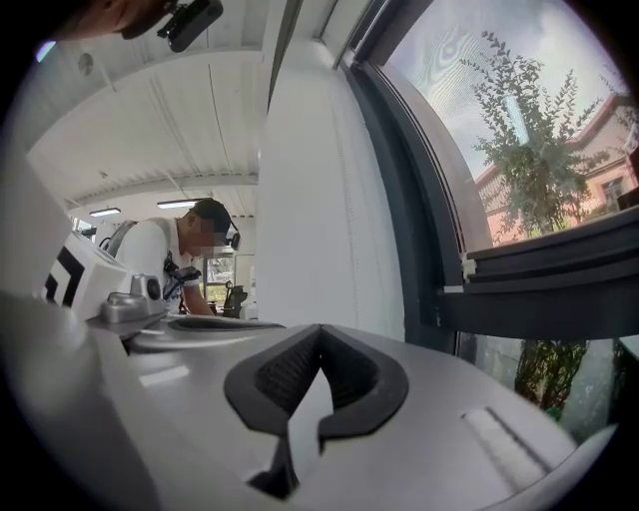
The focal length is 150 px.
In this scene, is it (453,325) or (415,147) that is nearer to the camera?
(453,325)

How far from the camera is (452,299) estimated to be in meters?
0.182

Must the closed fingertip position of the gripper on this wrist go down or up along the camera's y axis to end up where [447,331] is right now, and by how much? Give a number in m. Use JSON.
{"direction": "down", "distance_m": 0.088}

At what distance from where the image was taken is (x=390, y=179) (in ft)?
0.841

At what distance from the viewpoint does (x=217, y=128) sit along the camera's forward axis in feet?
4.249

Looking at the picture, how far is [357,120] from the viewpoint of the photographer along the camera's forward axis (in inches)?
11.34

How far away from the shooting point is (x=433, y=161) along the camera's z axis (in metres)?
0.207

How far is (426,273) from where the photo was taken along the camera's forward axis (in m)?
0.218

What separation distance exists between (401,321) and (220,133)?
2.442 metres

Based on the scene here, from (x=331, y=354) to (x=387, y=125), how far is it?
428 mm

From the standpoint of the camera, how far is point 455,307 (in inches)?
6.95

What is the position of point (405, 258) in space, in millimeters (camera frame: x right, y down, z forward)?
(143, 10, 234)

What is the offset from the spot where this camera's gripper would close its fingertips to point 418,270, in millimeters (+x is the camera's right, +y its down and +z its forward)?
(166, -24, 112)

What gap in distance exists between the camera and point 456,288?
0.178 meters

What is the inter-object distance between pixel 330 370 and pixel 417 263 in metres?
0.210

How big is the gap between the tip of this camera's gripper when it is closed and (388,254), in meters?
0.188

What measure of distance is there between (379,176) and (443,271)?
213mm

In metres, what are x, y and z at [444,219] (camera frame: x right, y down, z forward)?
(0.197, -0.054, 0.197)

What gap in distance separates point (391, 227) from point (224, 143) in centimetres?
241.6

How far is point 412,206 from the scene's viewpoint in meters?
0.235

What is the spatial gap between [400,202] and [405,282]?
142 millimetres

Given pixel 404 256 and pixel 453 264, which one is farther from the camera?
pixel 404 256

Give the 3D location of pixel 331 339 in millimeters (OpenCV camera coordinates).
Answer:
(7, 56, 89)
